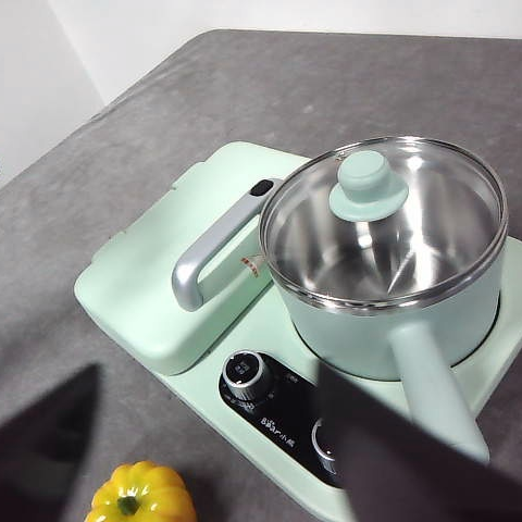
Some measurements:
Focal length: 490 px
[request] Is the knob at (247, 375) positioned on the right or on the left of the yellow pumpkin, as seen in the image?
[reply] right
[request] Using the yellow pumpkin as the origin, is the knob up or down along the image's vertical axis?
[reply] up
